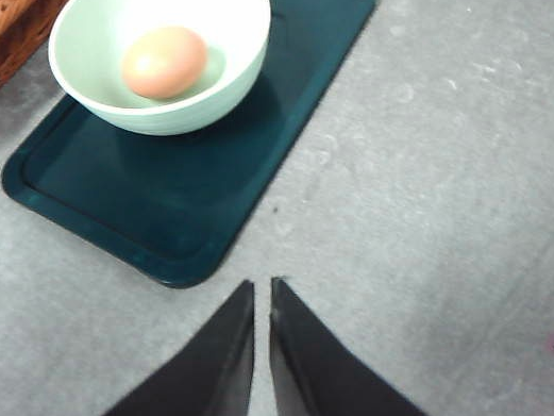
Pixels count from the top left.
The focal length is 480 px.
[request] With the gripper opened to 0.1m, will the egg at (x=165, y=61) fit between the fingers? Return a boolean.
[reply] True
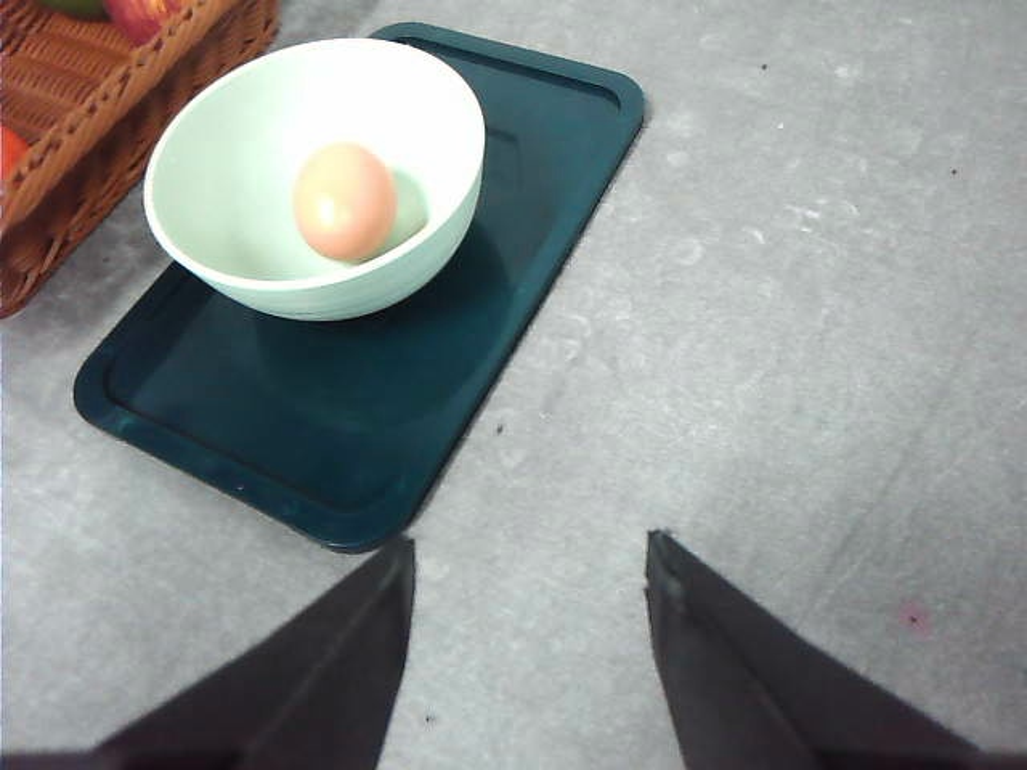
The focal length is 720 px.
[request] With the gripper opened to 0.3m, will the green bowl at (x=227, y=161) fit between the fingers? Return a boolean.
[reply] True
